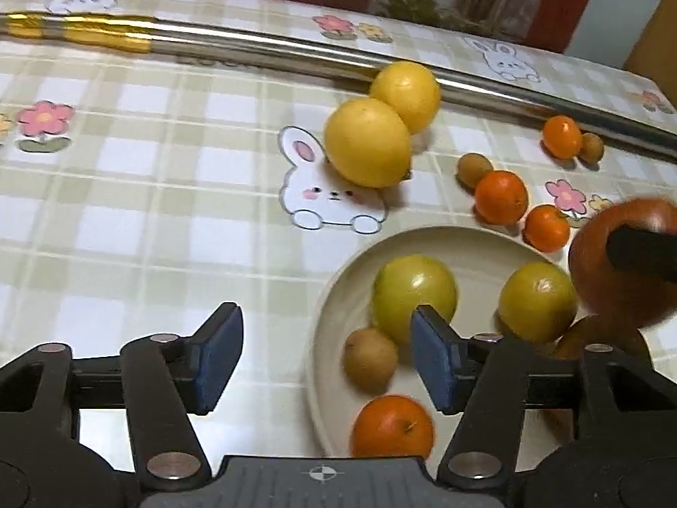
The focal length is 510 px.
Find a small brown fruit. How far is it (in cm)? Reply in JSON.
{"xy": [369, 359], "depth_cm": 23.2}
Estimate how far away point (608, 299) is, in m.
0.194
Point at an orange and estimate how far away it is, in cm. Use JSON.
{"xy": [392, 424], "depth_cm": 20.4}
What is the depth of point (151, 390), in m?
0.080
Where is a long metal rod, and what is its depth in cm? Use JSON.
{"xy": [141, 35], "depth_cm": 38.6}
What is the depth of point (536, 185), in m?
0.403
